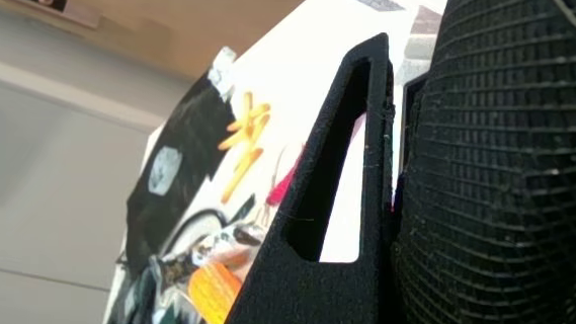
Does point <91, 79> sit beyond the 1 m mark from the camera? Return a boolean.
true
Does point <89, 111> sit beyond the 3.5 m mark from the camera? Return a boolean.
false
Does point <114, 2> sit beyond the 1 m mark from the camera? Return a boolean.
true
